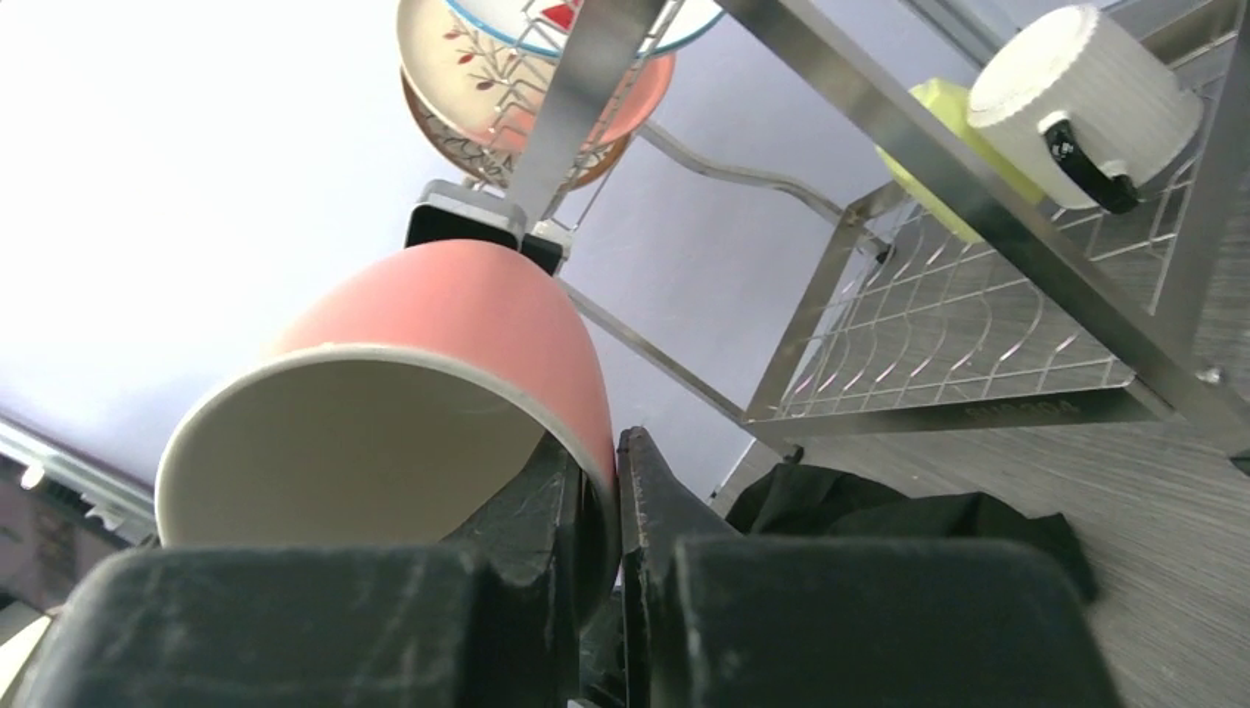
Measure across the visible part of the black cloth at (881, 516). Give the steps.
Actual size ≈ 22.1 cm
Endpoints: (746, 489), (1084, 557)
Size in pixels = √((1084 - 746)² + (557 - 489)²) = 345 px
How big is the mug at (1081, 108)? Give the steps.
Actual size ≈ 12.2 cm
Endpoints: (1008, 43), (1156, 174)
Size in pixels = √((1156 - 1008)² + (174 - 43)²) = 198 px
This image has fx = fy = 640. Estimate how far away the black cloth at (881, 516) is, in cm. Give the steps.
Distance from the camera = focal length × actual size / size in pixels = 640 × 22.1 / 345 = 41.0 cm
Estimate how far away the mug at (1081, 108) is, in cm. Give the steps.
Distance from the camera = focal length × actual size / size in pixels = 640 × 12.2 / 198 = 39.4 cm
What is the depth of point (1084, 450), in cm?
37.0
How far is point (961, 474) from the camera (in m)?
0.440
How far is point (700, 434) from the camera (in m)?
0.818
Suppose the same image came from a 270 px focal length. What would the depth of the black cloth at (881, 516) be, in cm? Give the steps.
Distance from the camera = focal length × actual size / size in pixels = 270 × 22.1 / 345 = 17.3 cm
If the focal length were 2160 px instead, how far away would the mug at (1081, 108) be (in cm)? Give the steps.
Distance from the camera = focal length × actual size / size in pixels = 2160 × 12.2 / 198 = 133.1 cm
